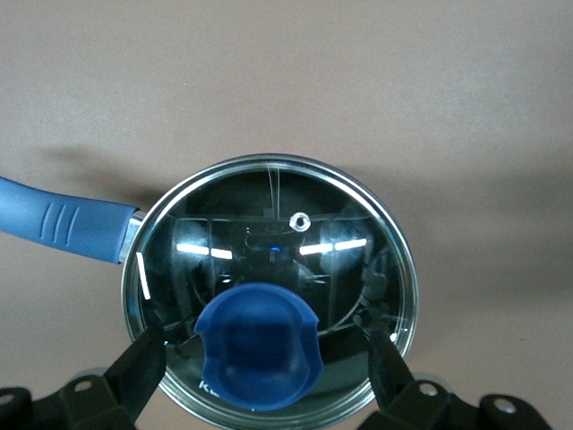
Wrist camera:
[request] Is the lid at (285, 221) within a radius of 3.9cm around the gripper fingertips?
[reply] No.
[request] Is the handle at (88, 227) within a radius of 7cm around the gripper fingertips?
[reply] No.
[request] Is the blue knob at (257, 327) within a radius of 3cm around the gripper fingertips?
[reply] Yes.
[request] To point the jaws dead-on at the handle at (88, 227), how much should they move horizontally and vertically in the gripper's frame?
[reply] Left: 10.7cm and up: 5.4cm.
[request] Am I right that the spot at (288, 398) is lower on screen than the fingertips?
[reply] Yes.
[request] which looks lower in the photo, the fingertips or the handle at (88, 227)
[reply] The fingertips.
